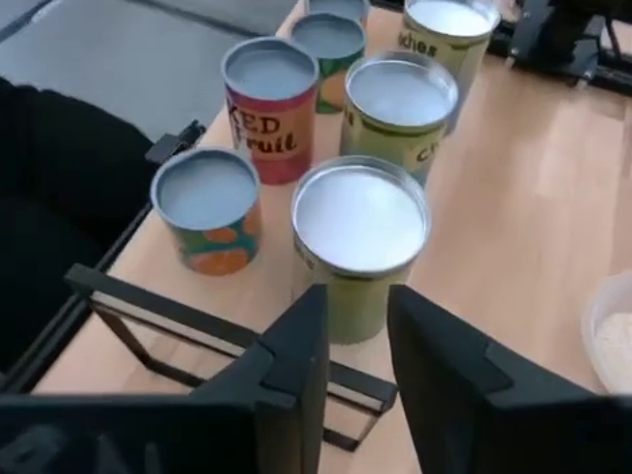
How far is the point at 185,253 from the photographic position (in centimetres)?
27.7

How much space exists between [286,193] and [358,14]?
0.213 m

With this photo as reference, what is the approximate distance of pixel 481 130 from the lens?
1.953ft

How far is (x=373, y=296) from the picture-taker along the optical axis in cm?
21.4

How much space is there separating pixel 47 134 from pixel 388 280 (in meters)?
0.665

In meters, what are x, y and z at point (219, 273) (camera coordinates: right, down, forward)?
(-0.065, 0.024, 0.295)

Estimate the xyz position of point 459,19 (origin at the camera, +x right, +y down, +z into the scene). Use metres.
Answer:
(0.102, -0.154, 0.309)

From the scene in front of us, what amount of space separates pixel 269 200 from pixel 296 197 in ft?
0.402

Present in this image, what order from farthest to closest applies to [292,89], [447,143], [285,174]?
[447,143]
[285,174]
[292,89]

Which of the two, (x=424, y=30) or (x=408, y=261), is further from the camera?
(x=424, y=30)

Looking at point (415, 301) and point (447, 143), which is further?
point (447, 143)

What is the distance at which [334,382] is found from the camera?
0.231 m

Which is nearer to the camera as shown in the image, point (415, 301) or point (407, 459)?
point (415, 301)

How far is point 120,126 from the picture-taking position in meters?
0.737

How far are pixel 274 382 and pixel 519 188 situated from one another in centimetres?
55.3

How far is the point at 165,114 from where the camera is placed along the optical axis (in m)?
1.632

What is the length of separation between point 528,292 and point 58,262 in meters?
0.603

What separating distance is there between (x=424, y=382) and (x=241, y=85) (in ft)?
0.810

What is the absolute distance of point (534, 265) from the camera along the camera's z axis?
48.3 cm

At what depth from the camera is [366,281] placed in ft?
0.662

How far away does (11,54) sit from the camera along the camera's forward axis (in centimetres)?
179.4

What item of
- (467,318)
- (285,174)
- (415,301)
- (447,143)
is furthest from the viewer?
(447,143)

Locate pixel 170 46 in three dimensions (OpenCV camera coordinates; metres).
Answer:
(-0.615, -0.805, 1.852)
